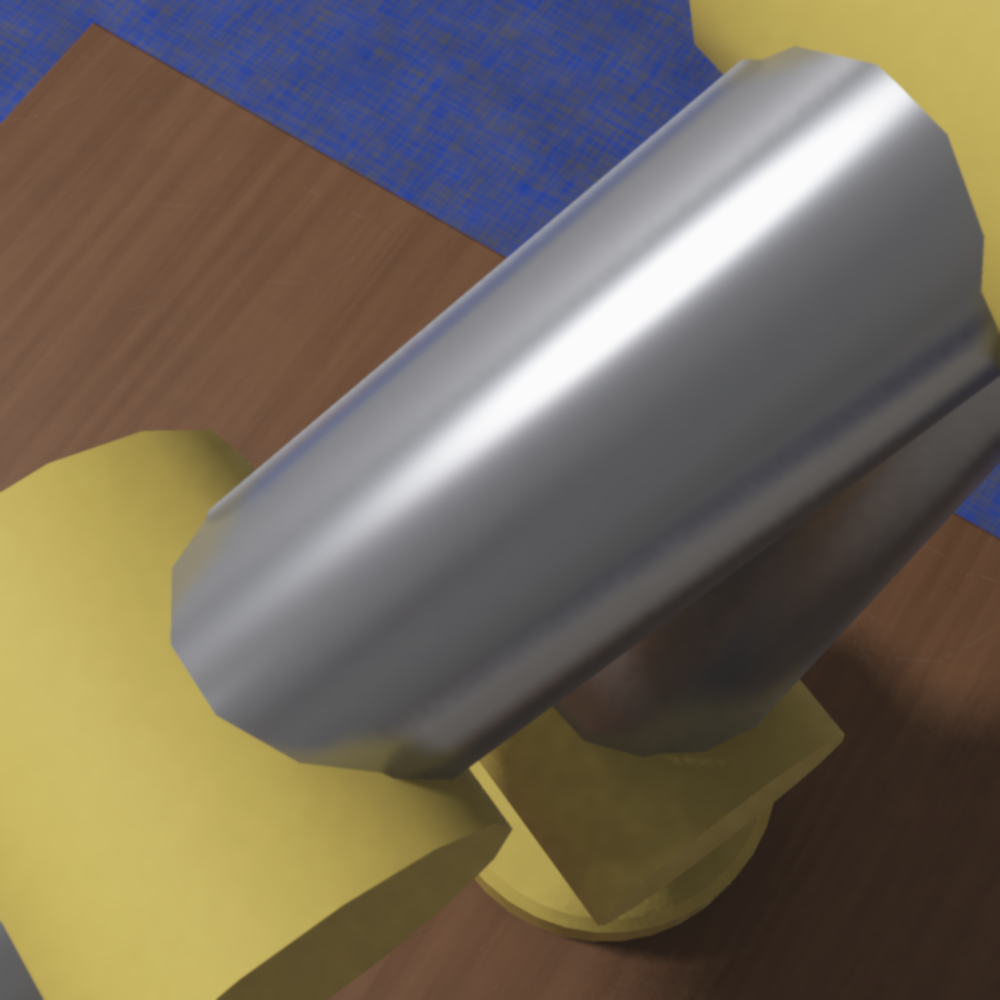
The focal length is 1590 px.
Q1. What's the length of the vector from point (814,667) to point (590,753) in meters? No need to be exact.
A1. 0.19 meters

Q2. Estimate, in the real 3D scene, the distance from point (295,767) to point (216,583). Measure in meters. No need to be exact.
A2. 0.04 meters

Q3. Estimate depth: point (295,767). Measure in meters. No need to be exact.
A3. 0.29 meters

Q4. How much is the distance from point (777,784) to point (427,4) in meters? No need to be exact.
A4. 1.17 meters

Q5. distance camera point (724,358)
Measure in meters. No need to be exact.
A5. 0.26 meters

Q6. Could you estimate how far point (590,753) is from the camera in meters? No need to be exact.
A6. 0.45 meters

